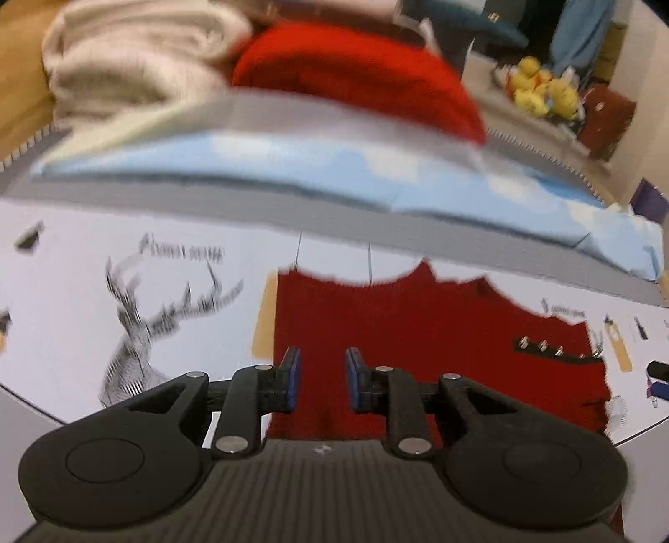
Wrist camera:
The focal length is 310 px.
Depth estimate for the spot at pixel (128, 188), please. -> 17.5 inches.
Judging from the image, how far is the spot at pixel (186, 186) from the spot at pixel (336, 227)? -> 10.3 inches.
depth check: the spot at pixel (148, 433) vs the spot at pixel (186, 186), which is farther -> The spot at pixel (186, 186).
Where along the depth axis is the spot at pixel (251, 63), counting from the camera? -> 19.0 inches.
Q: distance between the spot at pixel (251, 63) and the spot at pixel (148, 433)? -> 24.8 inches.
